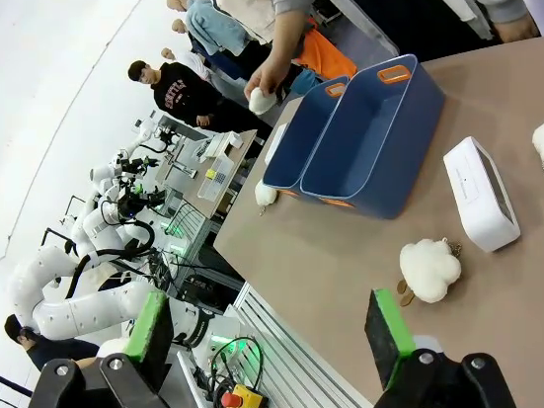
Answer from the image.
1. Camera distance of the point at column 106, row 95?
Options: 926.2cm | 440.5cm | 4094.0cm | 1947.3cm
440.5cm
2. what is distance of the point at column 385, row 257 to the camera
Options: 108.9cm | 224.7cm | 52.8cm | 463.5cm
52.8cm
3. Determine whether the point at column 430, row 278 is positioned farther from the camera than the point at column 510, row 293.
Options: Yes | No
Yes
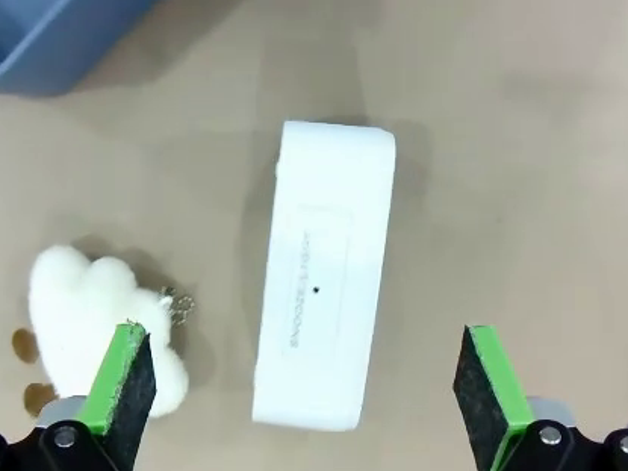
4. Camera distance of the point at column 351, row 361?
Options: 49.1cm | 22.6cm
22.6cm
5. what is distance of the point at column 531, row 47 to the camera
Options: 60.2cm | 6.6cm | 13.7cm | 28.8cm
28.8cm
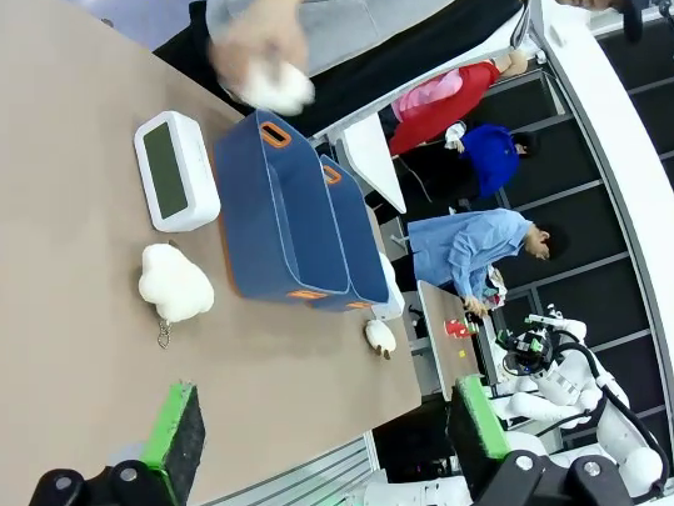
6. Camera distance of the point at column 291, row 441?
Options: 34.9cm | 60.2cm
60.2cm
7. what is distance of the point at column 509, row 170 to the camera
Options: 664.8cm | 468.9cm | 942.5cm | 330.7cm
330.7cm
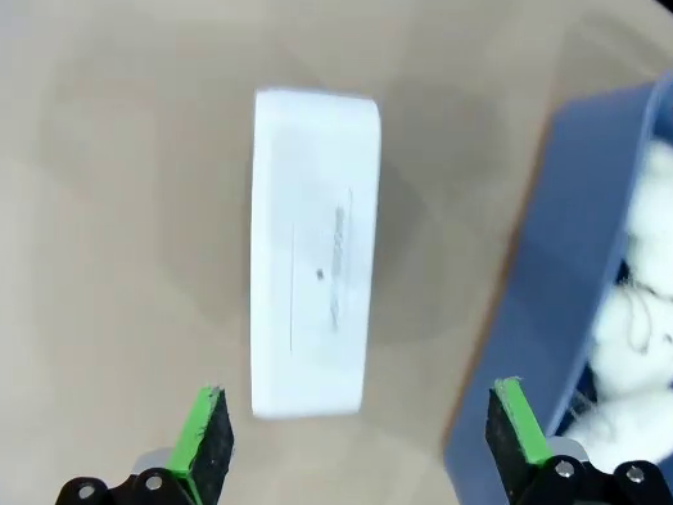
8. Camera distance of the point at column 285, row 109?
Options: 35.4cm | 16.4cm | 163.8cm | 76.1cm
16.4cm
9. what is distance of the point at column 563, row 334 to the camera
Options: 18.6cm | 10.6cm | 6.1cm
18.6cm
